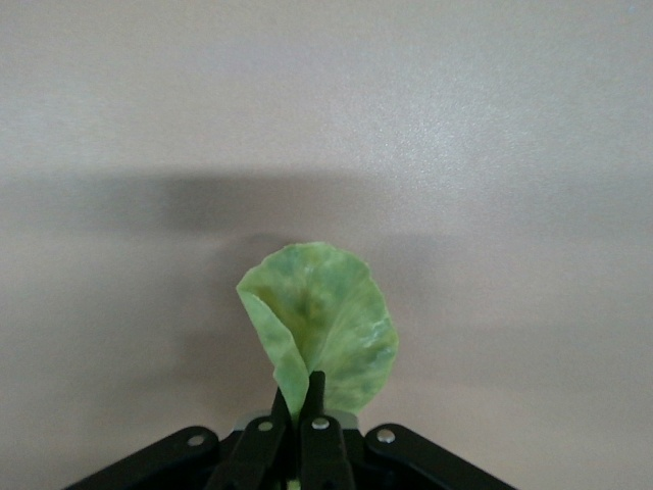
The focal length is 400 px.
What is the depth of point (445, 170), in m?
0.188
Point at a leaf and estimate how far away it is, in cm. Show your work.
Location: (311, 298)
Edge pixels: (289, 246), (360, 409)
Size in pixels = sqrt((360 - 289)**2 + (409 - 246)**2) = 178 px
Real size ~ 7.0 cm
Distance from the camera = focal length * real size / size in pixels = 400 * 7.0 / 178 = 15.7 cm
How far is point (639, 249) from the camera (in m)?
0.194
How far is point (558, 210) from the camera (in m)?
0.191
